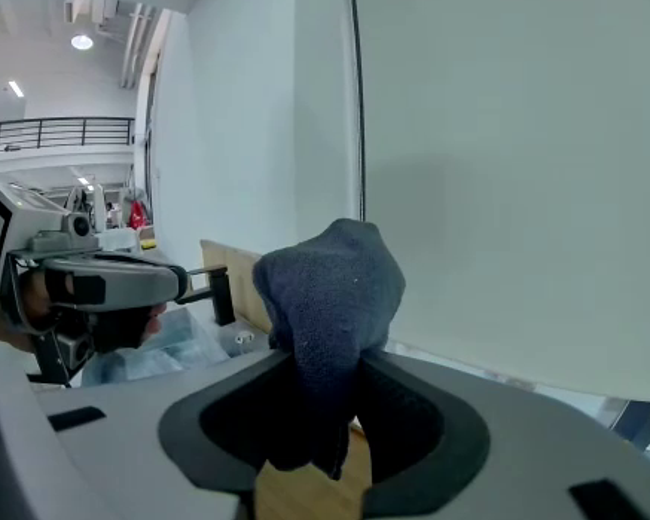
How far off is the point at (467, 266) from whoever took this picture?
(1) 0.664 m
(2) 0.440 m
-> 2
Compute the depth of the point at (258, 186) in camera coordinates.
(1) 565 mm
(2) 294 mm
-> 1
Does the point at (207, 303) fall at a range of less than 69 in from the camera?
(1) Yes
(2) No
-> 1
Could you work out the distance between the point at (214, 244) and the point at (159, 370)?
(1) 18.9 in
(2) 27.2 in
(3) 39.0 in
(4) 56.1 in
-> 1
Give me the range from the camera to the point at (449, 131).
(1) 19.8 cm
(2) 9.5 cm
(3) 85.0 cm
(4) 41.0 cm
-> 4
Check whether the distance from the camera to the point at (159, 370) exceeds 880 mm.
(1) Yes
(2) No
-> 2
